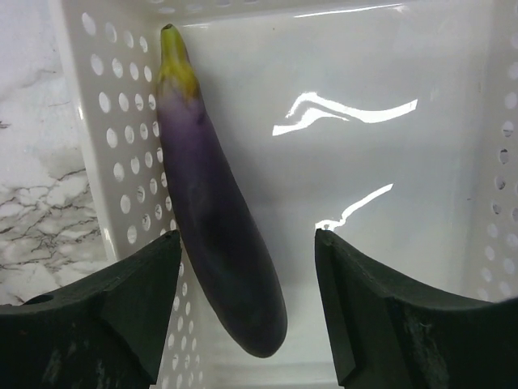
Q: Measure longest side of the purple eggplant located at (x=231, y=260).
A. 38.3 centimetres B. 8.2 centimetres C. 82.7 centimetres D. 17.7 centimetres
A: D
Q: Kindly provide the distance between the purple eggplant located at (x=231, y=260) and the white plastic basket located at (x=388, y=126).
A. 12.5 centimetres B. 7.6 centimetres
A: A
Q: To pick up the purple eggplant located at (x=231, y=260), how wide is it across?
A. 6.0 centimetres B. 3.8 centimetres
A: B
